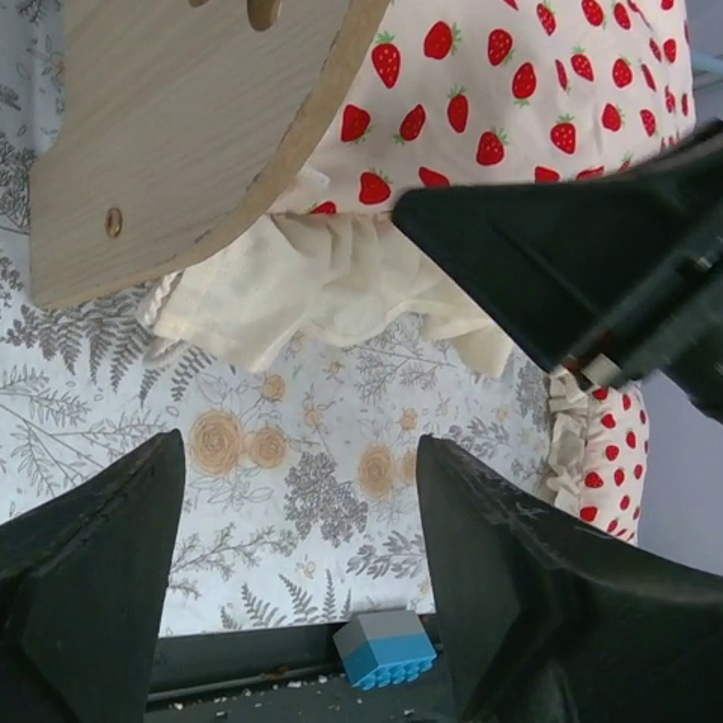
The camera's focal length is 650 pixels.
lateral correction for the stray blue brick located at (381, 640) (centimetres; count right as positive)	5.2
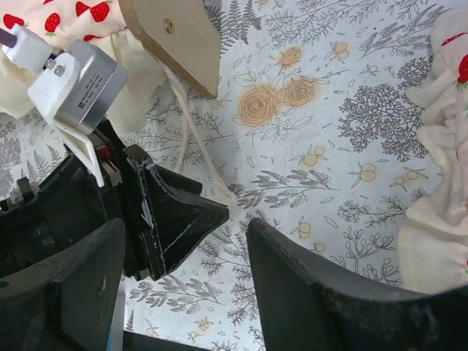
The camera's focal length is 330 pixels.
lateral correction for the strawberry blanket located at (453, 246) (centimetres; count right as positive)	16.9
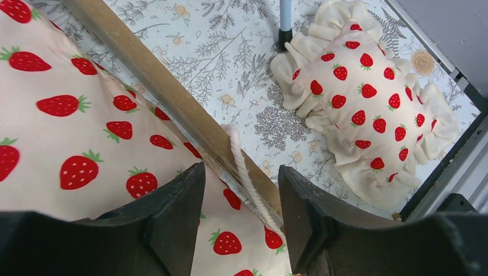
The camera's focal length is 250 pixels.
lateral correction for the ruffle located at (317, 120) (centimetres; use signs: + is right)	9.3
